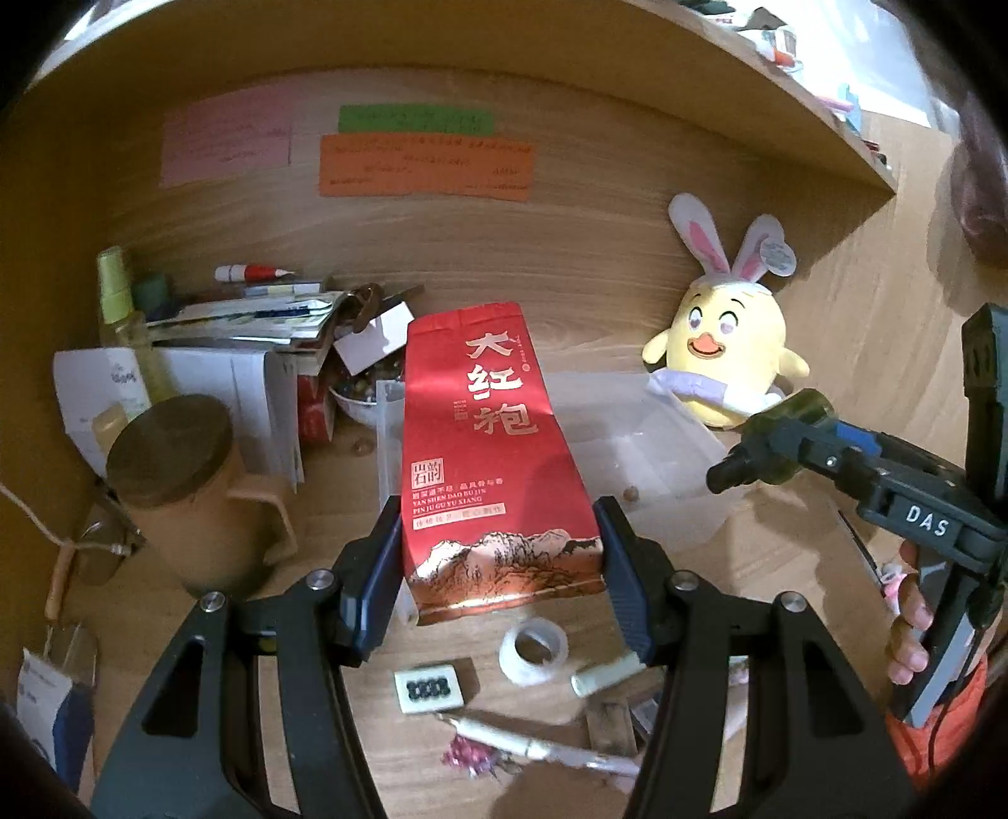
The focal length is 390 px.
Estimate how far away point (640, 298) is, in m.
0.45
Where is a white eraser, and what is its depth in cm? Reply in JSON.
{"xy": [428, 689], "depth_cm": 16.4}
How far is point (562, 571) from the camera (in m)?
0.10
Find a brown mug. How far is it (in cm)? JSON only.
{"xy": [180, 479], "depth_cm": 13.6}
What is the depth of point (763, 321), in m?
0.34
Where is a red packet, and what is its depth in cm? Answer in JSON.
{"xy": [498, 518], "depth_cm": 10.3}
